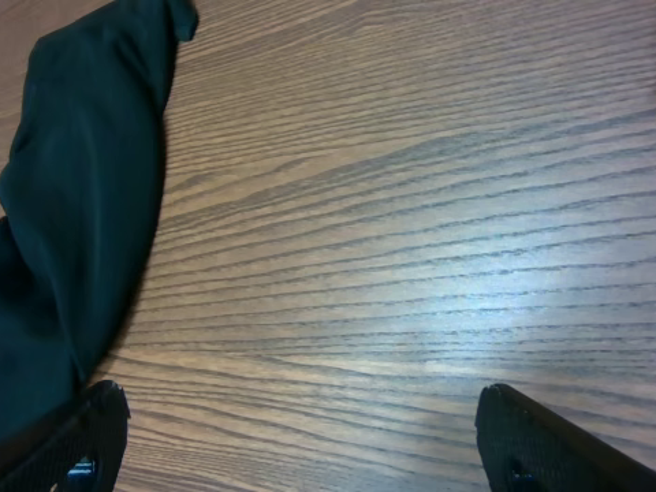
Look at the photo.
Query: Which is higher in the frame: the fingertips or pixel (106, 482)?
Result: The fingertips.
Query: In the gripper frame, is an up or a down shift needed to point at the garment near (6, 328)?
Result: Down.
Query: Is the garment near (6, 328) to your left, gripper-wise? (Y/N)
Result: Y.
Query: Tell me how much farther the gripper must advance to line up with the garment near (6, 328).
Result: ~6.9 inches.
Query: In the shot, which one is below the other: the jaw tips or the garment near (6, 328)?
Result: The jaw tips.
